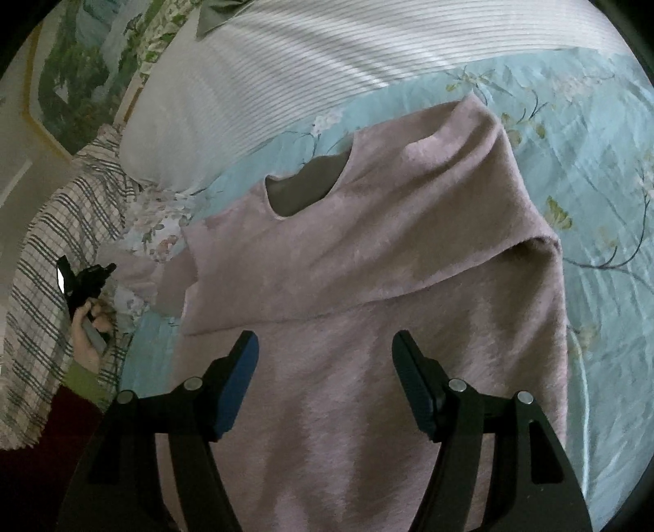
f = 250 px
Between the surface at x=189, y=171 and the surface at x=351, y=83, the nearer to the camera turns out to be the surface at x=351, y=83.
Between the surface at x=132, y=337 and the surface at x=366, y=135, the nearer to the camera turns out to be the surface at x=366, y=135.
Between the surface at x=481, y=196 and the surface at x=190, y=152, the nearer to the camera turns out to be the surface at x=481, y=196.
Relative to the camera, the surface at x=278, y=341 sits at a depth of 20.4 cm.
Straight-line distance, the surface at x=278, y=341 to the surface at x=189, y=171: 57.0 cm.
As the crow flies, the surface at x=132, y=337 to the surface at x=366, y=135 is 70.1 cm.
